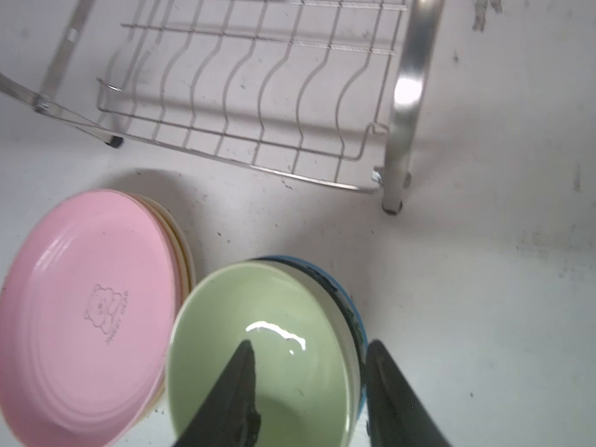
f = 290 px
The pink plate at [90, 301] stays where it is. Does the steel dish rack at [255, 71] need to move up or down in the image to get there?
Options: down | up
down
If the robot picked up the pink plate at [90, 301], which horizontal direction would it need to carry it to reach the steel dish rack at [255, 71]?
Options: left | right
right
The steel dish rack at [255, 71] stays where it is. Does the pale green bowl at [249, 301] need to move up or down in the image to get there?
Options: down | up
up
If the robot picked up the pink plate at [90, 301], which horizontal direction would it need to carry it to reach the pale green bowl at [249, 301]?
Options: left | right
right
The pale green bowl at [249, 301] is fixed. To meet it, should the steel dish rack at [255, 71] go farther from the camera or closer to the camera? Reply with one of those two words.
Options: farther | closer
closer
